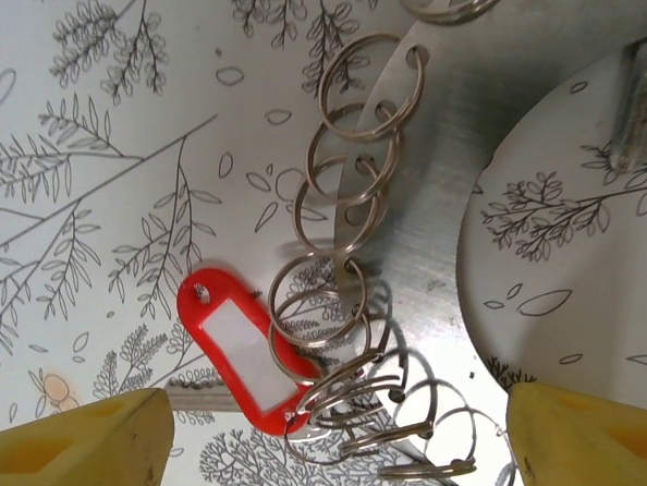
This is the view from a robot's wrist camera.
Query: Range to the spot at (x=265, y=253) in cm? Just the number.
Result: 10.8
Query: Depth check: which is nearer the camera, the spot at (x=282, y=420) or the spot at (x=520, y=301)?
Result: spot at (x=520, y=301)
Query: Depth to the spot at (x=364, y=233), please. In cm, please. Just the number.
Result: 9.7
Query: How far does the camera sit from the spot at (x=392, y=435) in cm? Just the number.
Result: 10.8
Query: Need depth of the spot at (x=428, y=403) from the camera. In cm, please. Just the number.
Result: 10.4
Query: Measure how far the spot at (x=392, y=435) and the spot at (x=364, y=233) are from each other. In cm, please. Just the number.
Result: 5.3
